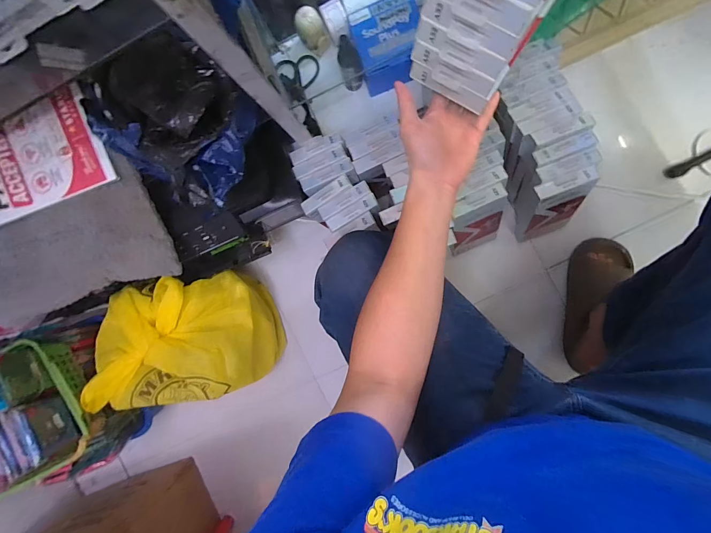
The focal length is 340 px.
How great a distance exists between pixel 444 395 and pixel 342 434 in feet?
0.560

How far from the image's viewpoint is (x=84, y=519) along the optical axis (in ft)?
2.453

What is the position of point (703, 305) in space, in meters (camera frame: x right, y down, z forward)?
(0.378, 0.042, 0.370)

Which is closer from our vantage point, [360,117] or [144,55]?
[144,55]

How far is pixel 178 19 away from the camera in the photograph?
28.1cm

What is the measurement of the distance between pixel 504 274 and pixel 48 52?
84.2cm

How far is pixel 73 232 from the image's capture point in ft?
1.797

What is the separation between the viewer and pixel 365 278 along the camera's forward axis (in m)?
0.474

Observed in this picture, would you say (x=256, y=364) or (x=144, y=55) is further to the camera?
(x=256, y=364)

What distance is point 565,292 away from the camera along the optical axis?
2.510ft

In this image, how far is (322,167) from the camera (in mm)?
632

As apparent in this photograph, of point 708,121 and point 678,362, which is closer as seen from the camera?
point 678,362

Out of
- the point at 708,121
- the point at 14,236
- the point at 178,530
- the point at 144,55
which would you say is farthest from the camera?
the point at 178,530

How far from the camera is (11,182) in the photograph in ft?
1.767

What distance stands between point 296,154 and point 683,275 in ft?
1.929

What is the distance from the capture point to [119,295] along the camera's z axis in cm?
71.1

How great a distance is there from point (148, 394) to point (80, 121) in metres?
0.498

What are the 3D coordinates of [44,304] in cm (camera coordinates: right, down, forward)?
(-57.7, 7.1, 63.4)

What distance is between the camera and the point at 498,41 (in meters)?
0.338

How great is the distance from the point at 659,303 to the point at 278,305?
73.0 cm

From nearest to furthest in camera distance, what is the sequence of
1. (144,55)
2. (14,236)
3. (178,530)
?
(144,55) → (14,236) → (178,530)

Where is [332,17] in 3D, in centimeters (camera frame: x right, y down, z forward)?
(-4.6, -49.6, 67.9)

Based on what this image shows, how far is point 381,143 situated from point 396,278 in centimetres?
32.0
